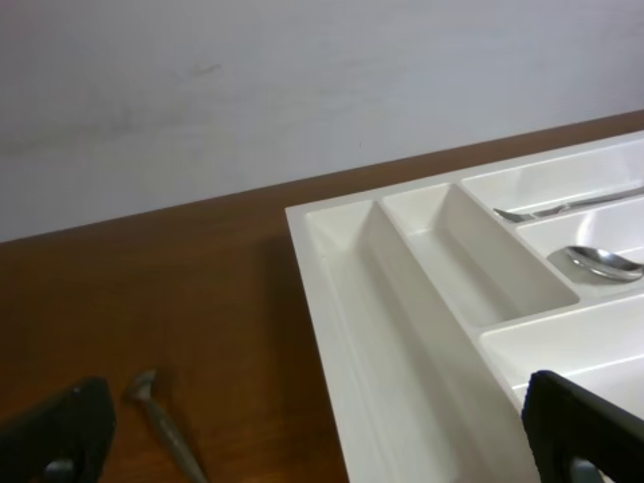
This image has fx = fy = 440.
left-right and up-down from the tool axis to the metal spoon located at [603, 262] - 23.5 centimetres to the right, 10.2 centimetres down.
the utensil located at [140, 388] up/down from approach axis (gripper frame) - 16.5 centimetres down.
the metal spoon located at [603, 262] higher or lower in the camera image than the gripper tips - Higher.
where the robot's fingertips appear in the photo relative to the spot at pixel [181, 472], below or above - Above.
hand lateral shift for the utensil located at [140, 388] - 13.4 centimetres to the left.
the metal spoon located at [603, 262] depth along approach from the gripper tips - 24.8 centimetres.
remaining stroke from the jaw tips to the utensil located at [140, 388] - 16.9 centimetres.
